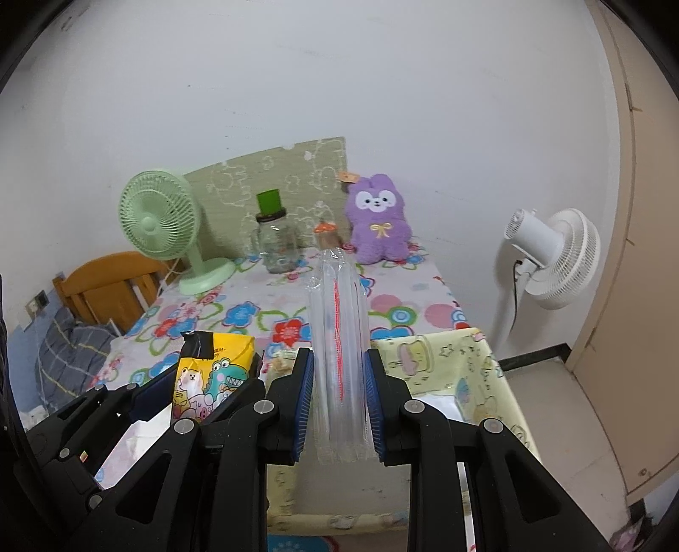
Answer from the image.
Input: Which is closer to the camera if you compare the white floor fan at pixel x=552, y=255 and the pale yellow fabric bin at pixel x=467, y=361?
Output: The pale yellow fabric bin
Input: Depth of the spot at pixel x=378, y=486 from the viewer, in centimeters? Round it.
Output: Approx. 19 centimeters
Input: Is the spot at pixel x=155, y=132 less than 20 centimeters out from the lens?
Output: No
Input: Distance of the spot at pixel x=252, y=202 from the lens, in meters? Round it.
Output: Approx. 0.65 meters
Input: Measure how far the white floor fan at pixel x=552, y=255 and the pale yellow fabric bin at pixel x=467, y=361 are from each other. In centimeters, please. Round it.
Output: Approx. 51 centimeters
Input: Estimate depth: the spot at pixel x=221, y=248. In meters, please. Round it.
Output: Approx. 0.72 meters
